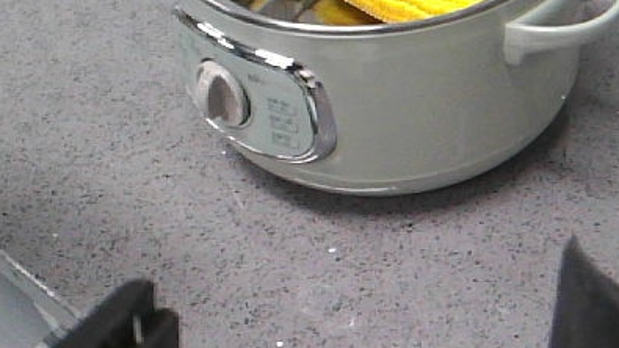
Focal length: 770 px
Input: Please report the distance between the lens and the pot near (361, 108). [cm] Reply in plain English.
Output: Around 38.4 cm.
